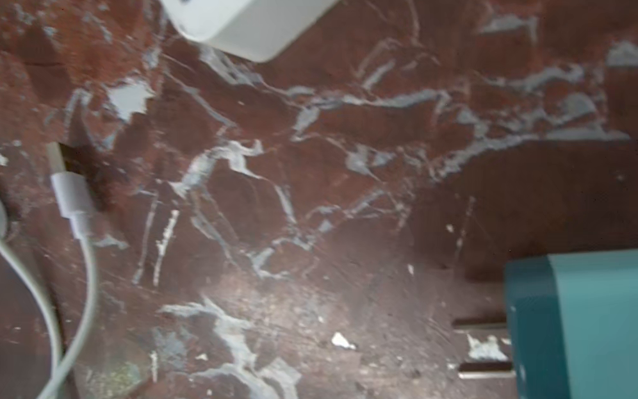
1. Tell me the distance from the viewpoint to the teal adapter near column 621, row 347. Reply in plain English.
It's about 9.2cm away.
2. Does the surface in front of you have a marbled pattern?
Yes, the surface has a marbled pattern.
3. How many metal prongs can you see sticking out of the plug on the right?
Two prongs.
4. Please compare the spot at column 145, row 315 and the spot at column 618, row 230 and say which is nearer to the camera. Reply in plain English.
The spot at column 618, row 230, I think.
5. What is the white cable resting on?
The white cable is resting on a reddish-brown surface with pale veins.
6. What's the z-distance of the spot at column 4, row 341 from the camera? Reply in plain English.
About 23.4cm from the camera.
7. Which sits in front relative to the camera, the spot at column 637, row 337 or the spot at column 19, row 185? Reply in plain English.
The spot at column 637, row 337 is nearer.
